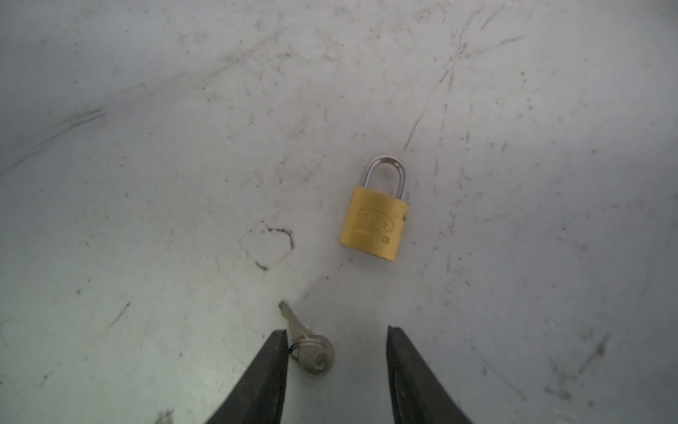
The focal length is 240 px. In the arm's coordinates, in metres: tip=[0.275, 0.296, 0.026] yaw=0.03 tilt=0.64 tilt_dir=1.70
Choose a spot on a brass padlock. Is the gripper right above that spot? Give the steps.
Brass padlock: pixel (378, 212)
Going straight down, the gripper lands at: (333, 333)
Error right in the image ~ 0.019 m
Error up in the image ~ 0.047 m
Image right, in the arm's axes = (cos(yaw), sin(yaw)) = (cos(0.03), sin(0.03)) = (1.000, 0.030)
Image up, in the arm's axes = (-sin(yaw), cos(yaw)) = (-0.030, 1.000)
Move = error right * image right + error up * image up = 0.019 * (1.000, 0.030) + 0.047 * (-0.030, 1.000) = (0.018, 0.048) m
New position = tip + move = (0.275, 0.296) + (0.018, 0.048) = (0.293, 0.344) m
Length of the move = sqrt(0.018**2 + 0.048**2) = 0.051 m
Lined up (within 0.02 m)? 0.051 >= 0.02, so no
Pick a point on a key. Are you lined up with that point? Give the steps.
Key: pixel (314, 349)
Going straight down, the gripper lands at: (333, 333)
Error right in the image ~ -0.008 m
Error up in the image ~ -0.007 m
Image right, in the arm's axes = (cos(yaw), sin(yaw)) = (cos(0.03), sin(0.03)) = (1.000, 0.030)
Image up, in the arm's axes = (-sin(yaw), cos(yaw)) = (-0.030, 1.000)
Move = error right * image right + error up * image up = -0.008 * (1.000, 0.030) + (-0.007) * (-0.030, 1.000) = (-0.008, -0.007) m
New position = tip + move = (0.275, 0.296) + (-0.008, -0.007) = (0.267, 0.289) m
Length of the move = sqrt((-0.008)**2 + (-0.007)**2) = 0.011 m
Lined up (within 0.02 m)? 0.011 < 0.02, so yes
